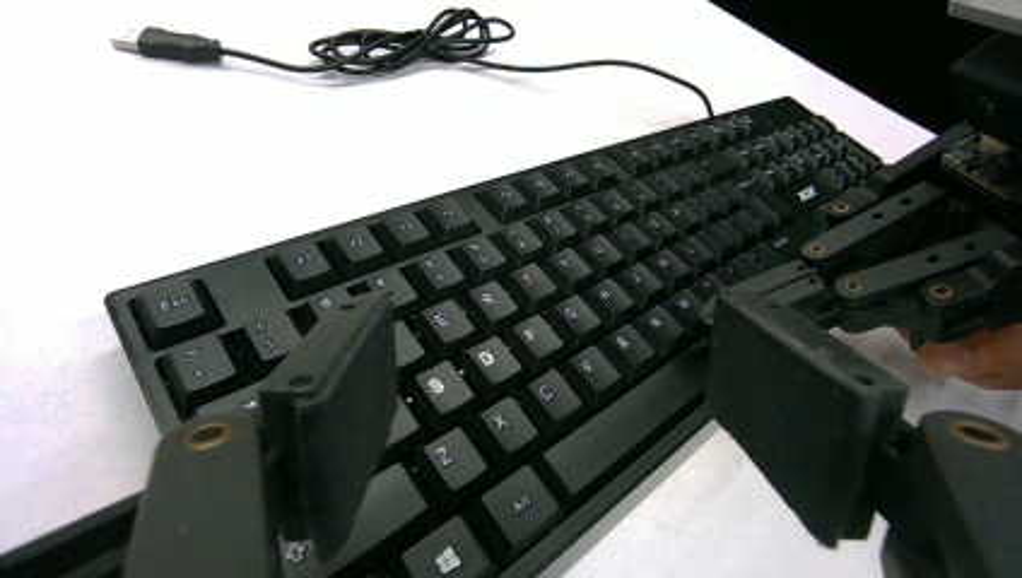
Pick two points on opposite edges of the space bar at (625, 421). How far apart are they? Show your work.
Real size ≈ 1.4 cm
Edge pixels: (614, 405), (642, 444)
Size in pixels = √((642 - 614)² + (444 - 405)²) = 48 px
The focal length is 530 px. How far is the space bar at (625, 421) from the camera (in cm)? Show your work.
Distance = focal length · real size / size in pixels = 530 · 1.4 / 48 = 15.5 cm
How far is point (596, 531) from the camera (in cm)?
15.7
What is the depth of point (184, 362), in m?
0.136
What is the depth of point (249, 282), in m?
0.160
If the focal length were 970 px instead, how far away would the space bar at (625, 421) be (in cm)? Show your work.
Distance = focal length · real size / size in pixels = 970 · 1.4 / 48 = 28.3 cm
